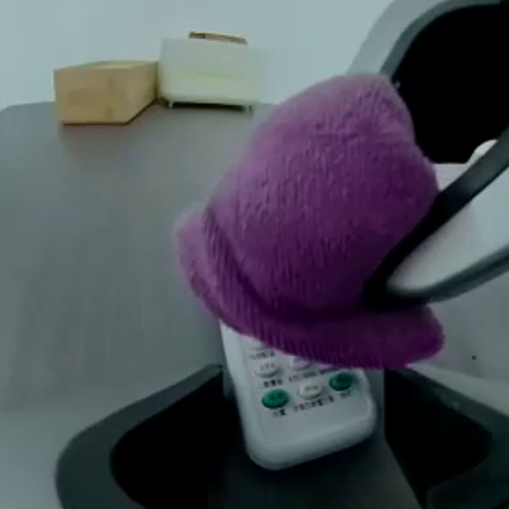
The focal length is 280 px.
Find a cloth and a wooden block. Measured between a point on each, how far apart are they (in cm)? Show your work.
Cloth: at (332, 179), depth: about 6.5 cm
Wooden block: at (102, 91), depth: about 32.4 cm
Difference in the image plane: about 34.5 cm
Depth difference = 32.4 - 6.5 = 25.9 cm
Straight-line distance = sqrt(difference in the image plane^2 + depth difference^2) = sqrt(34.5^2 + 25.9^2) = 43.1 cm
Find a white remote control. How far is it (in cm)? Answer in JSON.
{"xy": [303, 410], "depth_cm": 8.5}
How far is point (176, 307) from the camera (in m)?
0.13
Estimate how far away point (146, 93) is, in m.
0.44
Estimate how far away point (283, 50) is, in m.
0.60
